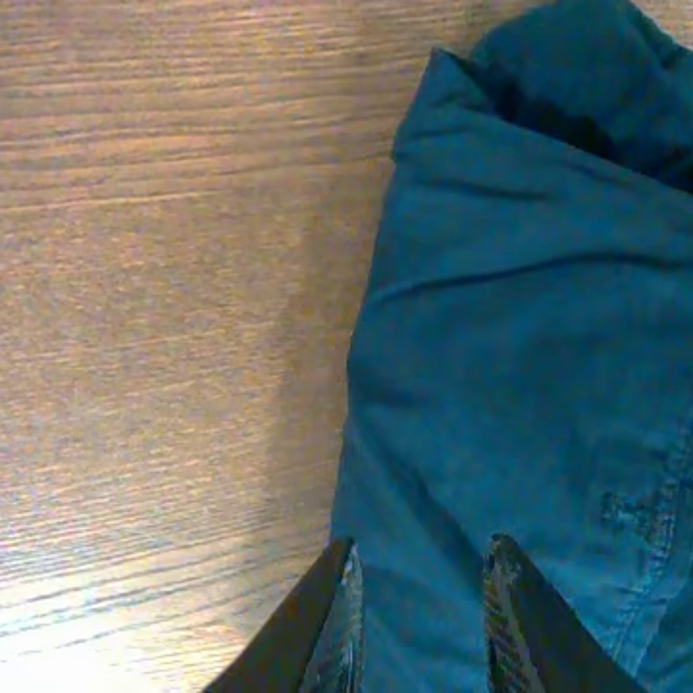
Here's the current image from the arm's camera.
Query: How far left or right should I steer the arm to line up with the fabric seen at 668,347? No need to be exact. Reply in plain English.
Result: The off-center distance of the fabric seen at 668,347 from the gripper centerline is 102mm right.
Query: How far forward must the end effector still travel before its fingertips draw level with the fabric seen at 668,347? No need to be exact. Reply in plain English.
Result: Along the gripper's pointing direction, the fabric seen at 668,347 lies ahead of the fingertips by 169mm.
